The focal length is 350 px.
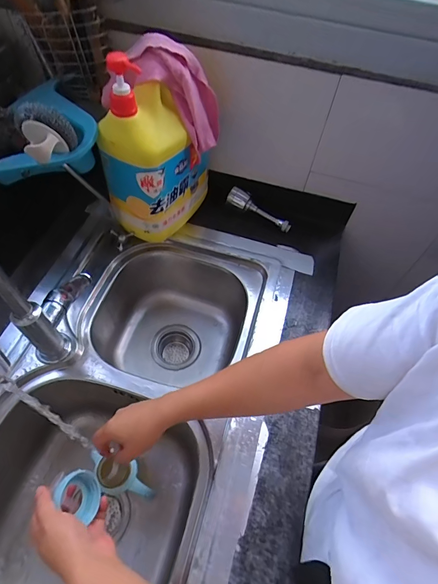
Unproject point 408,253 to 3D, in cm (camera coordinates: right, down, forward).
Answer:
(42.1, -8.6, 77.2)

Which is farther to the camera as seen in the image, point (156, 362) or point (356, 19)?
point (156, 362)

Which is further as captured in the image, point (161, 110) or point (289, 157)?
point (289, 157)

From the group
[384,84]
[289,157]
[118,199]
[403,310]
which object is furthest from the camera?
[289,157]

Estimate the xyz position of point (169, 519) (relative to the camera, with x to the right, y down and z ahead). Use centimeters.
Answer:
(-8.7, 40.1, 61.4)

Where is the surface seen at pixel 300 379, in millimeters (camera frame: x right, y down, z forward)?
(92, 98, 391)

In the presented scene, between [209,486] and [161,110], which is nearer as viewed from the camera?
[209,486]

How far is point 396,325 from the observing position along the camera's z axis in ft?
0.950

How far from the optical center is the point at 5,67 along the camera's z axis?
620 millimetres

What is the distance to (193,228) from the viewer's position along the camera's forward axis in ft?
2.477

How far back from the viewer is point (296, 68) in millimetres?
562

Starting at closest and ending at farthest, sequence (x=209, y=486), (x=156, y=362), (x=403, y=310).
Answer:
(x=403, y=310) < (x=209, y=486) < (x=156, y=362)

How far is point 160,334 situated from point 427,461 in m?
0.638

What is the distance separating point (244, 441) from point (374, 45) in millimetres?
617

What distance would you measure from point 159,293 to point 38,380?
32.1cm

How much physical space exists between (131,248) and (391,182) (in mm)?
532

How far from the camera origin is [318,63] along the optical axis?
550 mm

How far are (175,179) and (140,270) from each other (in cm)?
23.9

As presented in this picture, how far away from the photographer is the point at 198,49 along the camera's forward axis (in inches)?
23.22

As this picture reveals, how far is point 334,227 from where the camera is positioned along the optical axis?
2.629 ft

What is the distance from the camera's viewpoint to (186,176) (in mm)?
636

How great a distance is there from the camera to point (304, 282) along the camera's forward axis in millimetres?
698

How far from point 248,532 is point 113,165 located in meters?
0.578
